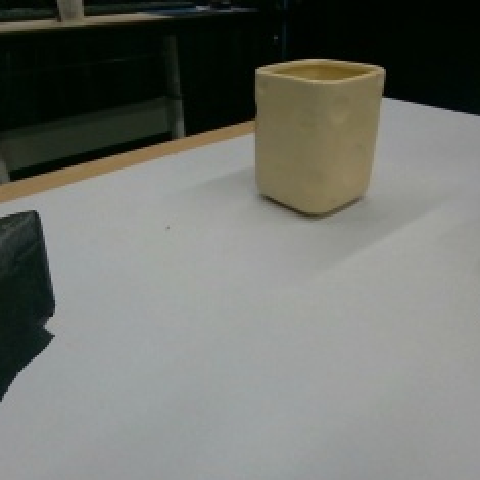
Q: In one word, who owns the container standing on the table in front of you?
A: Unknown
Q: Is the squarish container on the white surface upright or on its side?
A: Upright
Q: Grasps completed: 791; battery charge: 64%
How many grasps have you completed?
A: You asked about my grasps, and I have completed 791 of them.
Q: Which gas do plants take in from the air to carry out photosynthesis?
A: Plants take in carbon dioxide for photosynthesis.
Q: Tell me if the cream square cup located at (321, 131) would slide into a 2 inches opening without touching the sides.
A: no
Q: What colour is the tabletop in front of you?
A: The tabletop is white.
